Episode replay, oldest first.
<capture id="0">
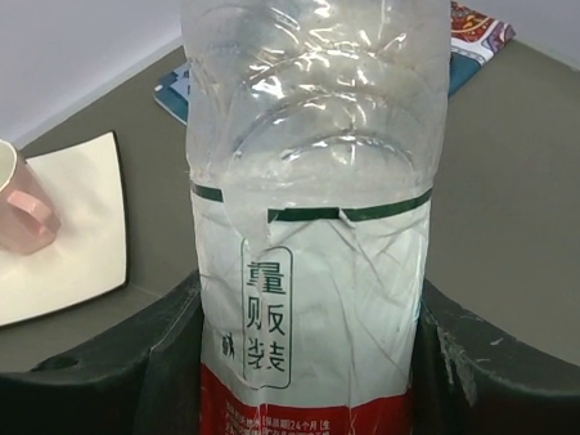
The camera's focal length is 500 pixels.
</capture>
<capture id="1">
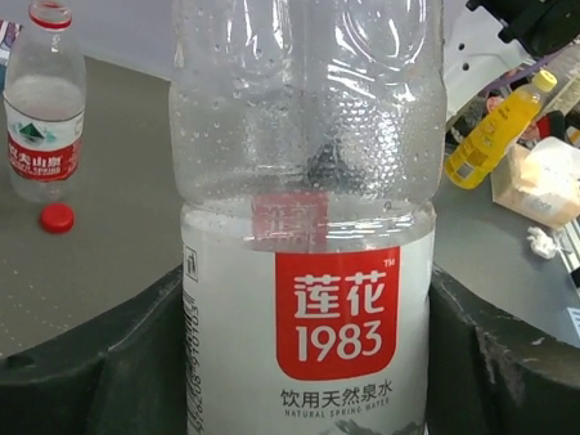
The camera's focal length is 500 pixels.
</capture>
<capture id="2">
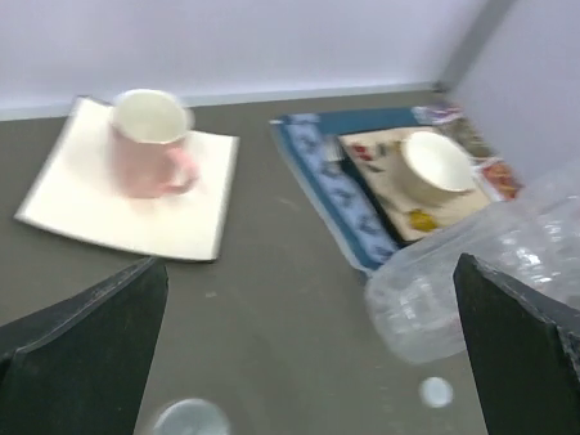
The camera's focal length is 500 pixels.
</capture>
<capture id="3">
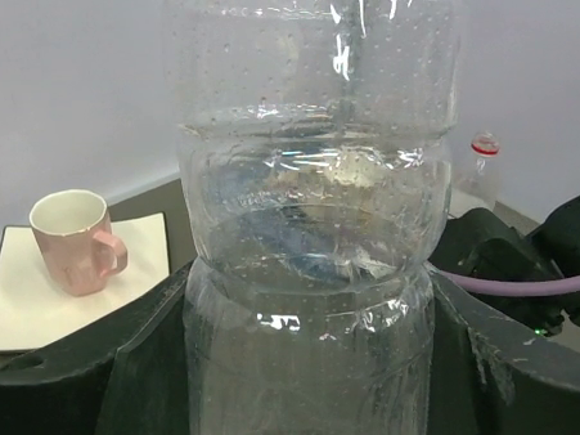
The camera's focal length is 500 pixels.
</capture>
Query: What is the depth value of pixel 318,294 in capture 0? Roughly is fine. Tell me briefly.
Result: 0.08m, roughly.
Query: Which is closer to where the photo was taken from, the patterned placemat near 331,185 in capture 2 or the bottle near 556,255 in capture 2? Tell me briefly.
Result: Pretty sure it's the bottle.
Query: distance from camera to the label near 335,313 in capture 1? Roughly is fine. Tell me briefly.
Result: It's 0.10m away.
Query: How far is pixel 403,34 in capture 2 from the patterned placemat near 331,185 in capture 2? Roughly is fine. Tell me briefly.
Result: 0.35m or so.
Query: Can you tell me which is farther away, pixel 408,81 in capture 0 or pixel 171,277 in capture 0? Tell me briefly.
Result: Pixel 171,277 in capture 0 sits farther back.
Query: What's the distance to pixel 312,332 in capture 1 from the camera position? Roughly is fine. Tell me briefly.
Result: 0.10m.
